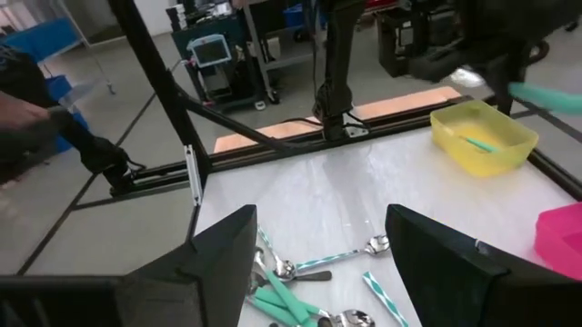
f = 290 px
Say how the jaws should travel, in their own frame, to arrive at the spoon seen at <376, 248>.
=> Right by 13.4 cm, down by 25.3 cm, forward by 32.4 cm.
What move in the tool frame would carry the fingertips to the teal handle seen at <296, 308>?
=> Left by 0.5 cm, down by 30.2 cm, forward by 24.3 cm.
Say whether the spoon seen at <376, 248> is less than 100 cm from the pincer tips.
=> Yes.
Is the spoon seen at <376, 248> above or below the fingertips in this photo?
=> Below.
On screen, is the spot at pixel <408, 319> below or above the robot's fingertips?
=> Below.
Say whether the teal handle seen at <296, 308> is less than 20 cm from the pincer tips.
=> No.
